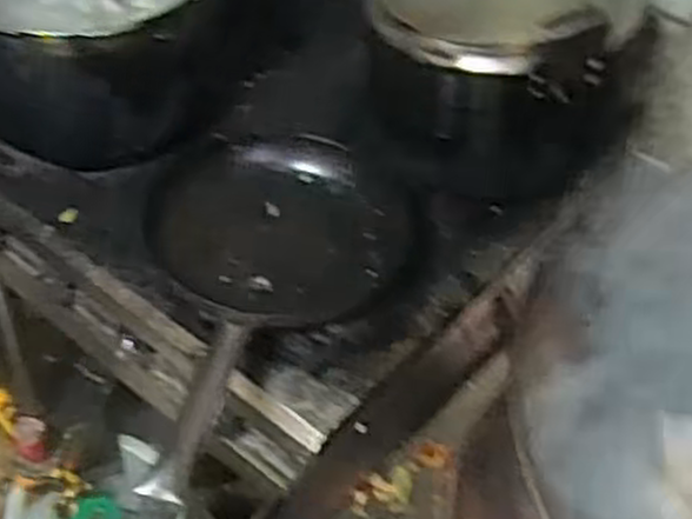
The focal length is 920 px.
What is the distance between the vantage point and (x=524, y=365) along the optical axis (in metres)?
0.74

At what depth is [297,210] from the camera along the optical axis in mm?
1112

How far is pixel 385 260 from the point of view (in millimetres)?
1065

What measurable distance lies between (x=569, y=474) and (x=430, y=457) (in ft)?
0.73

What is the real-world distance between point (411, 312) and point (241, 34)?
739 mm

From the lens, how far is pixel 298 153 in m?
1.10

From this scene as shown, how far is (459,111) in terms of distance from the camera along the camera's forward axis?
106.2cm

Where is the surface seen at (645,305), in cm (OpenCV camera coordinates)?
(22.9, 3.9, 79.4)

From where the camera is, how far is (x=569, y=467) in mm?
725

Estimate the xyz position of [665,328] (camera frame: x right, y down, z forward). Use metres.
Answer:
(0.241, 0.056, 0.783)

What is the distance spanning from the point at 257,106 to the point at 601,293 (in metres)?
0.64

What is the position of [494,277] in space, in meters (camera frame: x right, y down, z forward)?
(0.149, 0.021, 1.027)

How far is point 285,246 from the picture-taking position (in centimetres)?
109.9

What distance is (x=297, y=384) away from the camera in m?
0.94

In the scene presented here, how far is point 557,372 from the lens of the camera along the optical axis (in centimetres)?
73.0
